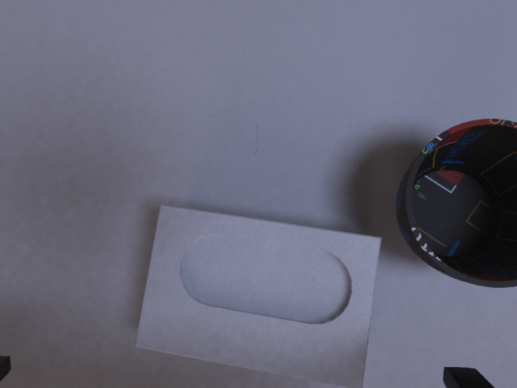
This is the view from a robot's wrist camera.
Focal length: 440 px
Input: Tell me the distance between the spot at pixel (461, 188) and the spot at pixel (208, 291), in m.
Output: 0.101 m
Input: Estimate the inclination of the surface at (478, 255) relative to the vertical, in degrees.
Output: 17°
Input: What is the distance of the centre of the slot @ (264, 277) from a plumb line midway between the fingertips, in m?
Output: 0.021 m
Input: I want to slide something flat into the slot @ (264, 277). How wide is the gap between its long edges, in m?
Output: 0.023 m
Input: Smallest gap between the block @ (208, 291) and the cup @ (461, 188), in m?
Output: 0.007 m
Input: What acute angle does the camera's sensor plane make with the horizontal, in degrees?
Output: 9°
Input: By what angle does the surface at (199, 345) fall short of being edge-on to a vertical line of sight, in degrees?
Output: 90°
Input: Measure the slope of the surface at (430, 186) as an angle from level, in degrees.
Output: 0°
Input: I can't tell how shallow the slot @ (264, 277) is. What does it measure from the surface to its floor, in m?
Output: 0.003 m
